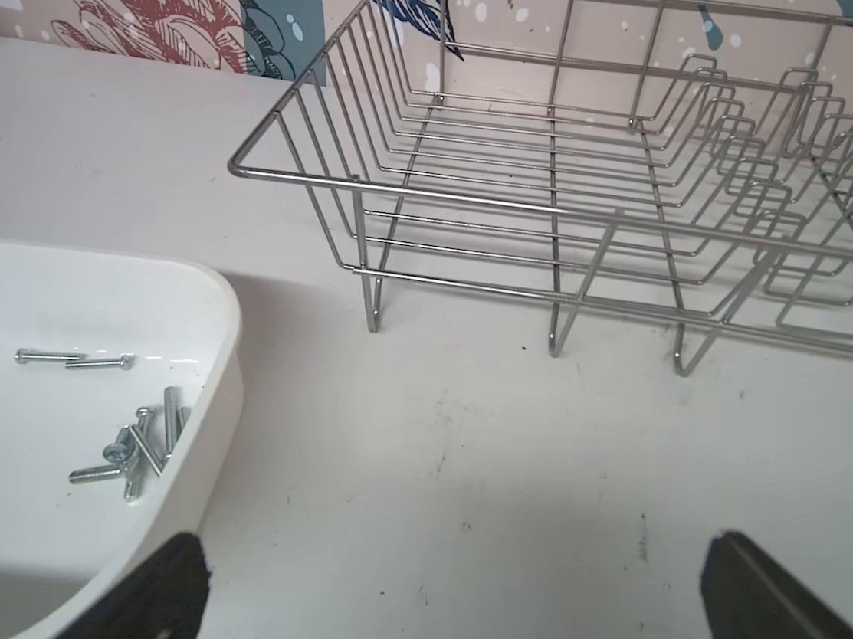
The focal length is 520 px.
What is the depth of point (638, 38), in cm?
48.7
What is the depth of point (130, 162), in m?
0.43
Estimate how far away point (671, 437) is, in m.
0.28
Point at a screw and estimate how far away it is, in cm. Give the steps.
Position in the image: (121, 361)
Endpoints: (67, 362), (132, 362)
Size in the image = 132 - 67 = 65 px
True size ~ 3.7 cm
Depth = focal length * true size / size in the image = 520 * 3.7 / 65 = 29.6 cm
